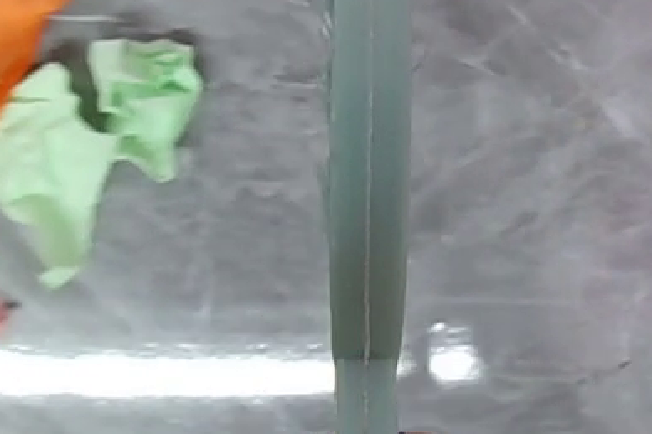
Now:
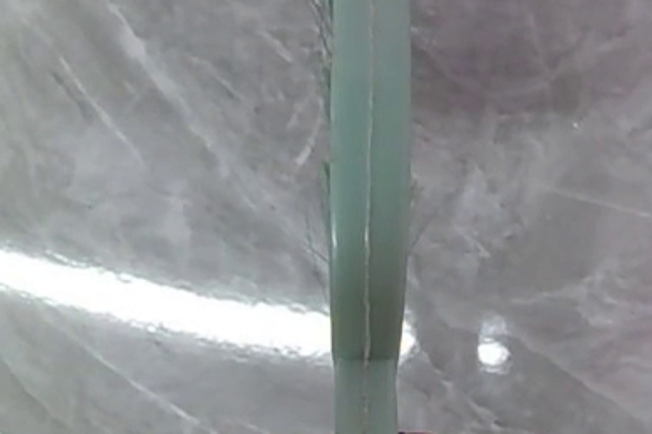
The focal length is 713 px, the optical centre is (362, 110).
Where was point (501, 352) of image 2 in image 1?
out of view
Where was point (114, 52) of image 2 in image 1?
[21, 246]
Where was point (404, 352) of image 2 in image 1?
out of view
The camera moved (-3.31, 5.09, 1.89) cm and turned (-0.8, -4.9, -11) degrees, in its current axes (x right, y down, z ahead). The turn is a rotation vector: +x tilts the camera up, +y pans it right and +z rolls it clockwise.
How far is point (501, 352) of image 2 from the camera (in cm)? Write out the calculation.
Match in image 1: out of view, so can't triangulate
Depth ≈ 27.6 cm
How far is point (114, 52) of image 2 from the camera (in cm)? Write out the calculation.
Match in image 1: (21, 246)
Lens distortion: too large to triangulate
Depth ≈ 26.9 cm
